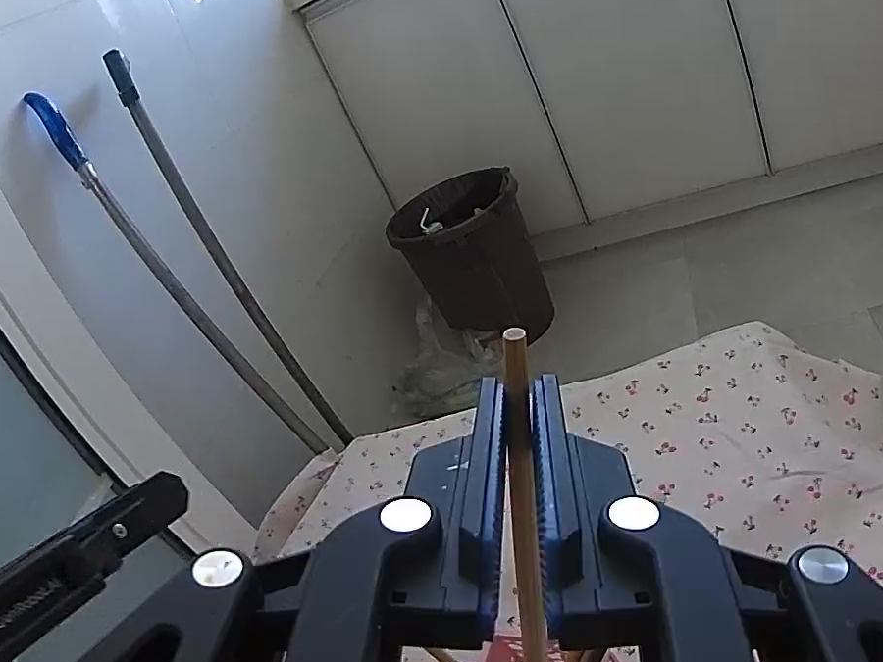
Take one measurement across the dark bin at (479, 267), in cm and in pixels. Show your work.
Actual size ≈ 21.6 cm
Edges: (420, 280), (532, 247)
Size in the image = sqrt((532 - 420)^2 + (280 - 247)^2) = 117 px
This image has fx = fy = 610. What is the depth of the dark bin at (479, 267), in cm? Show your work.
Depth = focal length * actual size / size in the image = 610 * 21.6 / 117 = 112.6 cm
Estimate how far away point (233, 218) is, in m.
0.875
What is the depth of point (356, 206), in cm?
121.7
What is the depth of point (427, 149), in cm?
127.4
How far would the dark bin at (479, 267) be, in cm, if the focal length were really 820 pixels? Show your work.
Depth = focal length * actual size / size in the image = 820 * 21.6 / 117 = 151.4 cm
